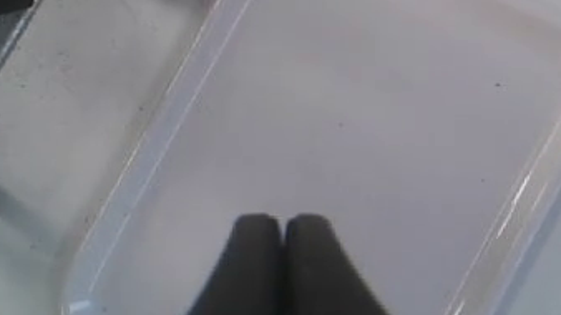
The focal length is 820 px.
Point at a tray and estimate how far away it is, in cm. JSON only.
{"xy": [367, 115], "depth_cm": 43.3}
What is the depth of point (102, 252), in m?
0.446
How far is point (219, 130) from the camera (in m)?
0.447
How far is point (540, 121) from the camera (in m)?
0.415
